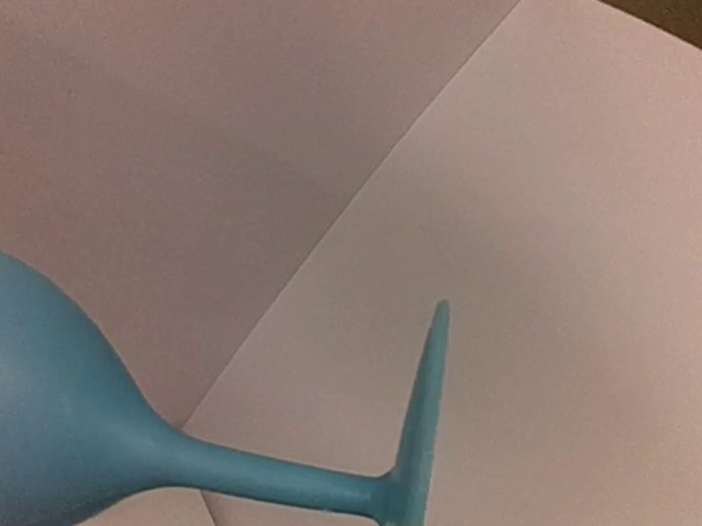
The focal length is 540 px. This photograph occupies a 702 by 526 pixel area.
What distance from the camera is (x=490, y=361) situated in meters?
0.566

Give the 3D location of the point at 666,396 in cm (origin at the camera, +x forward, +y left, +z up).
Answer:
(43.9, -29.7, -12.4)

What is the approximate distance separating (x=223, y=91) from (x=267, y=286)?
0.309 metres

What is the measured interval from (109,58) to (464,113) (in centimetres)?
44.0

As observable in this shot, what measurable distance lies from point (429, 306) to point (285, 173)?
24.7 cm

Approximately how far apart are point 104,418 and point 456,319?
0.540 metres

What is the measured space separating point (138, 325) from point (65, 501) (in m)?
0.651

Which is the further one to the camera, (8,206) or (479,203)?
(479,203)

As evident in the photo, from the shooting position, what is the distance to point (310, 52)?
58.9 cm

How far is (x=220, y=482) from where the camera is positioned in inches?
3.84

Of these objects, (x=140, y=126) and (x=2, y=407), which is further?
(x=140, y=126)

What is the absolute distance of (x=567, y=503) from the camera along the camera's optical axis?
1.532 feet

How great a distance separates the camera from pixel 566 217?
558 mm

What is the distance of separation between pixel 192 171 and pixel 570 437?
1.661 feet

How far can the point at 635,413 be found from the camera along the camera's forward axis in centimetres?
45.3

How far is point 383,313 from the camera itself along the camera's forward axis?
674mm

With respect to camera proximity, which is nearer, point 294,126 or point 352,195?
point 294,126

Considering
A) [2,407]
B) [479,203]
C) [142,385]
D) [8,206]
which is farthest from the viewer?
[142,385]

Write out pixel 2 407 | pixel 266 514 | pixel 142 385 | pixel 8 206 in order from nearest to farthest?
1. pixel 2 407
2. pixel 8 206
3. pixel 266 514
4. pixel 142 385

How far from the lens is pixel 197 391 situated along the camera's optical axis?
2.749ft

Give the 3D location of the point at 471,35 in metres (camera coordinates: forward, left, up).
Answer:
(0.681, -0.160, 0.313)

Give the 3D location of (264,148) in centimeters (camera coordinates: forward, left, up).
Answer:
(64.1, 10.5, 13.9)

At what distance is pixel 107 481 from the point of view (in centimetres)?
9.7
